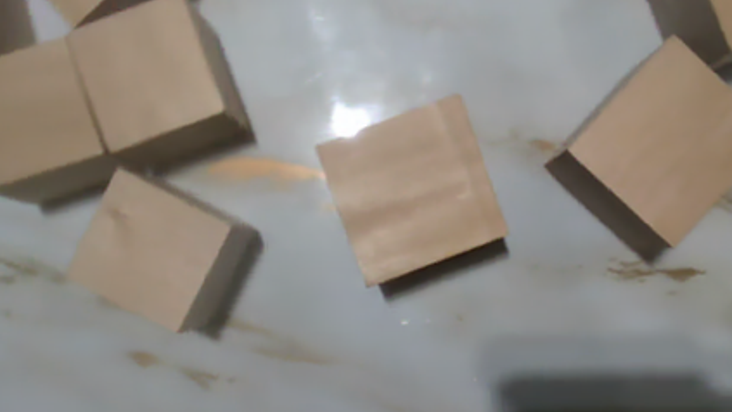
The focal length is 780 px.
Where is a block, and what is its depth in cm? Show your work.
Position in the image: (407, 175)
Edge pixels: (342, 218), (483, 164)
Apparent span = sqrt((483 - 342)**2 + (218 - 164)**2) = 151 px
True span ~ 5.9 cm
Distance from the camera = focal length * true span / apparent span = 780 * 5.9 / 151 = 30.5 cm
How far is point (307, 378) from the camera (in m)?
0.363
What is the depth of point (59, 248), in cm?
35.7
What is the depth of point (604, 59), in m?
0.363
